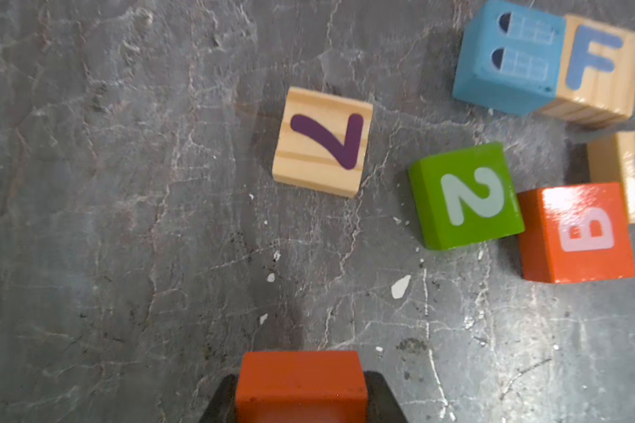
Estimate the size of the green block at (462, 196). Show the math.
Physical span ≈ 3.1 cm
Opposite edges: (417, 207), (512, 186)
Span in the image = √((512 − 417)² + (207 − 186)²) = 97 px
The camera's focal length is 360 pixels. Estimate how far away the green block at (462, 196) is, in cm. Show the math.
Distance = focal length × physical span ÷ span in the image = 360 × 3.1 ÷ 97 = 11.5 cm
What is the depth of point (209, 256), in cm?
12.8
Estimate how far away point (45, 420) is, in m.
0.12
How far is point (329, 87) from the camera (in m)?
0.14
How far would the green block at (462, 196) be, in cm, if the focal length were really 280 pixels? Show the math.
Distance = focal length × physical span ÷ span in the image = 280 × 3.1 ÷ 97 = 8.9 cm
